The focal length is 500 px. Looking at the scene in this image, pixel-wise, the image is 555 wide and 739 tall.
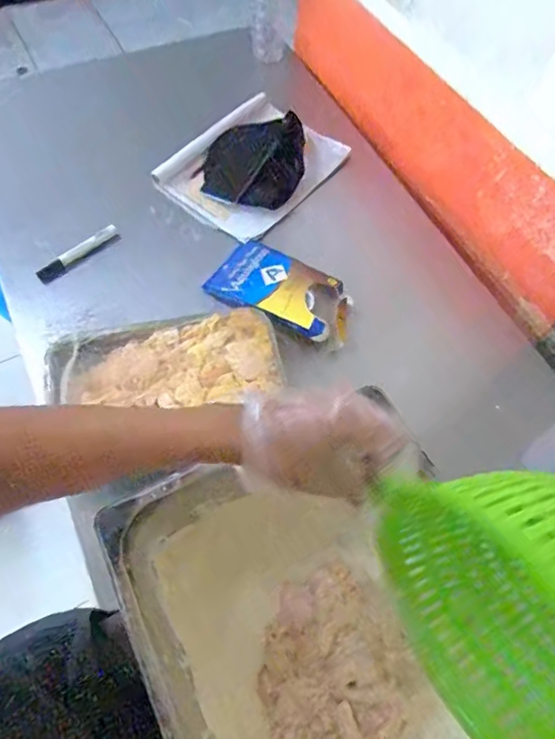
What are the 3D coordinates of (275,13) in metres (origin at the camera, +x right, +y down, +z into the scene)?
(-0.004, -0.710, 0.992)

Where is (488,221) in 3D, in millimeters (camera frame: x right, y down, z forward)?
(382, -269, 902)

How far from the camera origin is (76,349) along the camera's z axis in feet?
2.189

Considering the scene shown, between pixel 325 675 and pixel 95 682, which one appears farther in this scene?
pixel 325 675

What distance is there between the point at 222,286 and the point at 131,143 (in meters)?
0.470

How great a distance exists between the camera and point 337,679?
0.510 meters

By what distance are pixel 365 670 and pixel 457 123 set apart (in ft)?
2.681

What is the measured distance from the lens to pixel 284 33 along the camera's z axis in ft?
3.475

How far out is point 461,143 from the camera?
0.849 meters

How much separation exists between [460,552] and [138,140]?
975 mm

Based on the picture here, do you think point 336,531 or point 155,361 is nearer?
point 336,531

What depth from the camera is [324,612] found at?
1.775 feet

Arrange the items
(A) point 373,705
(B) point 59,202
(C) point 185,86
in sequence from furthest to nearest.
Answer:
(B) point 59,202
(C) point 185,86
(A) point 373,705

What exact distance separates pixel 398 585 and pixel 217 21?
38.51 inches

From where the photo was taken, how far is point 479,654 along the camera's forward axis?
40.4 cm

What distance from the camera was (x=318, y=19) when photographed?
0.950m

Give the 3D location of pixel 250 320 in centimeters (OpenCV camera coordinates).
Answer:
(-3.8, -7.0, 70.3)

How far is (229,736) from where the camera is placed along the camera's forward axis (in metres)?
0.541

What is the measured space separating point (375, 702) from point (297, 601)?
0.396 ft

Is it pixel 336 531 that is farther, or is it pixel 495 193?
pixel 495 193

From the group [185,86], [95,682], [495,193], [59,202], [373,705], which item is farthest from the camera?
[59,202]

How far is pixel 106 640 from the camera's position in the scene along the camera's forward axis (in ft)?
1.284

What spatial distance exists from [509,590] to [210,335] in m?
0.458
